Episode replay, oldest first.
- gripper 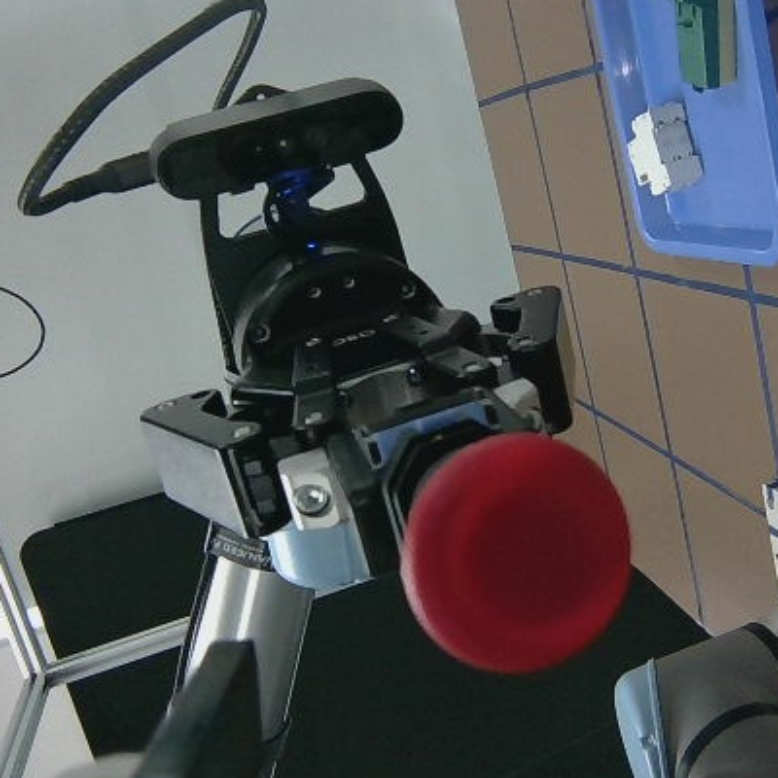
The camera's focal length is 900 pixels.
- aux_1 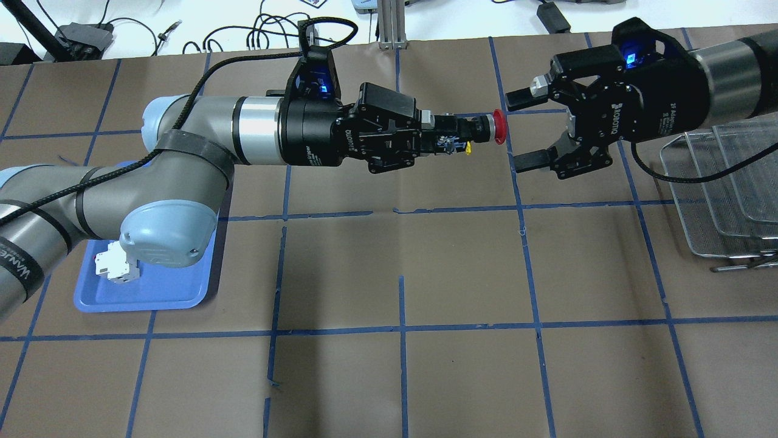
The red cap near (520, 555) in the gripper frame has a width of 3.8 centimeters.
